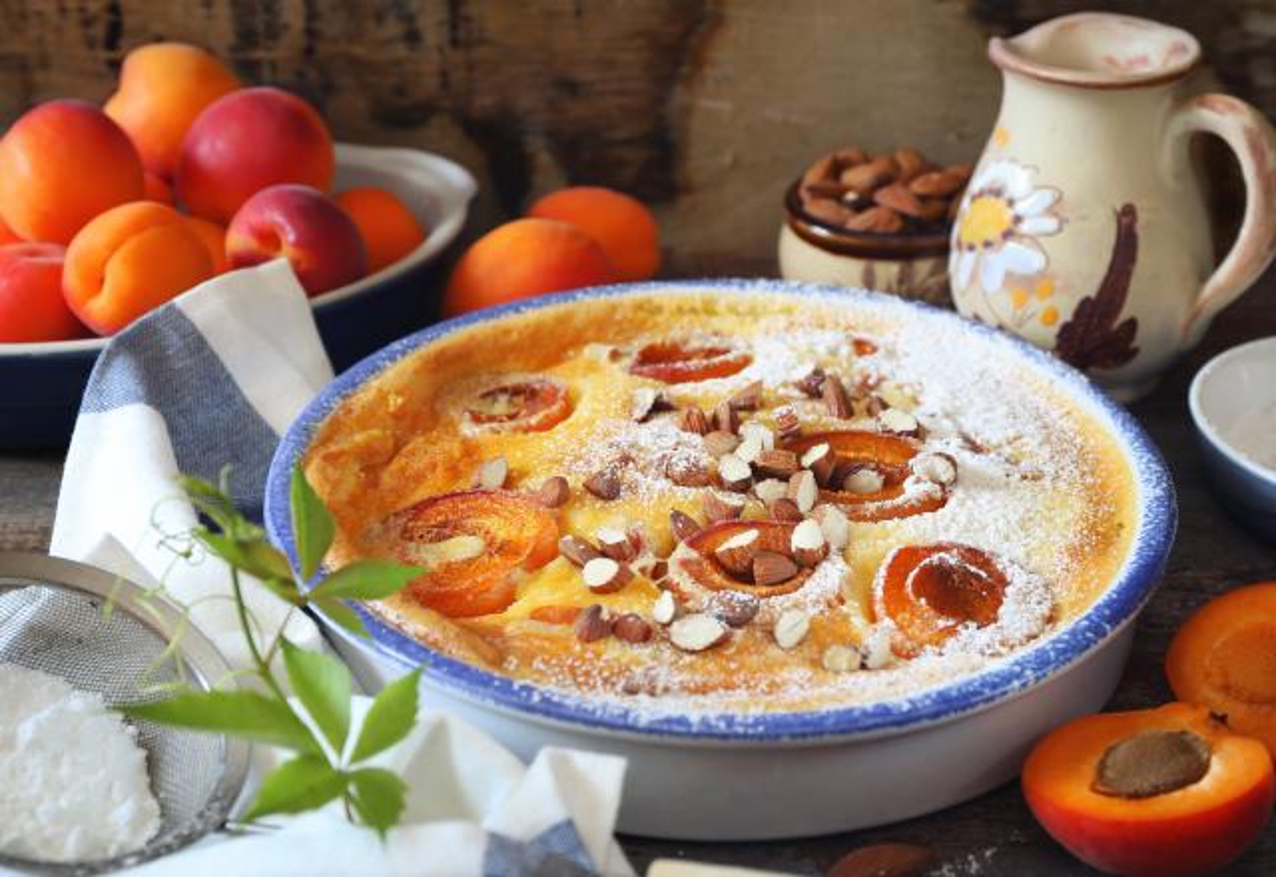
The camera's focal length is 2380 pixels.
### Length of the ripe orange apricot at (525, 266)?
Roughly 55 millimeters.

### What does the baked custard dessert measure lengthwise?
Roughly 241 millimeters.

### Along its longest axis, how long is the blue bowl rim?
Roughly 229 millimeters.

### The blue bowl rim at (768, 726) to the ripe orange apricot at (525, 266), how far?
Roughly 276 millimeters.

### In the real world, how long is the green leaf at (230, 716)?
Roughly 46 millimeters.

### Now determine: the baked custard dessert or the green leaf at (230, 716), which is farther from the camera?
The baked custard dessert.

